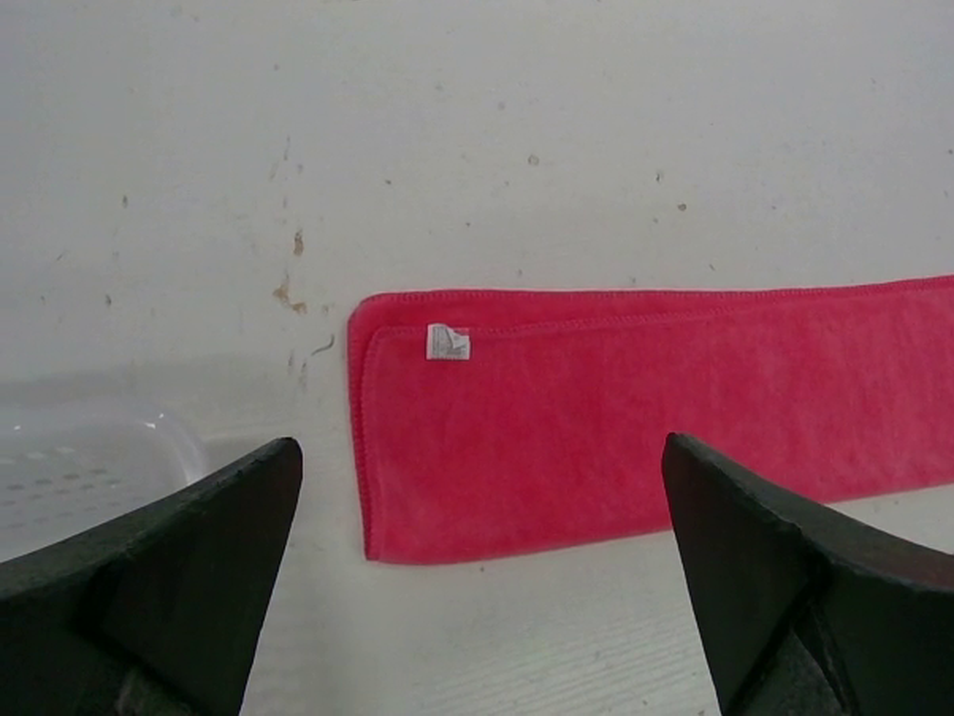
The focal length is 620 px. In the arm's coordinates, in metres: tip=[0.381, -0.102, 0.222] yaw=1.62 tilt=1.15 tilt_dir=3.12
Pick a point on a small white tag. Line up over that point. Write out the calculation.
Small white tag: at (446, 344)
Spot straight below the gripper: (441, 494)
Gap right in the picture ~ -0.001 m
Gap up in the picture ~ 0.086 m
Picture right, in the arm's axes = (cos(yaw), sin(yaw)) = (cos(1.62), sin(1.62)) = (-0.049, 0.999)
Picture up, in the arm's axes = (-sin(yaw), cos(yaw)) = (-0.999, -0.049)
Move = gap right * picture right + gap up * picture up = -0.001 * (-0.049, 0.999) + 0.086 * (-0.999, -0.049) = (-0.086, -0.005) m
New position = tip + move = (0.381, -0.102) + (-0.086, -0.005) = (0.295, -0.107) m
Distance to move = sqrt((-0.086)**2 + (-0.005)**2) = 0.086 m
Lined up before the move (within 0.02 m)? 0.086 >= 0.02, so no
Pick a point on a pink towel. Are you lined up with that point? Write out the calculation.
Pink towel: at (515, 445)
Spot straight below the gripper: (441, 494)
Gap right in the picture ~ 0.041 m
Gap up in the picture ~ 0.028 m
Picture right, in the arm's axes = (cos(yaw), sin(yaw)) = (cos(1.62), sin(1.62)) = (-0.049, 0.999)
Picture up, in the arm's axes = (-sin(yaw), cos(yaw)) = (-0.999, -0.049)
Move = gap right * picture right + gap up * picture up = 0.041 * (-0.049, 0.999) + 0.028 * (-0.999, -0.049) = (-0.030, 0.040) m
New position = tip + move = (0.381, -0.102) + (-0.030, 0.040) = (0.351, -0.062) m
Distance to move = sqrt((-0.030)**2 + 0.040**2) = 0.050 m
Lined up (within 0.02 m)? 0.050 >= 0.02, so no
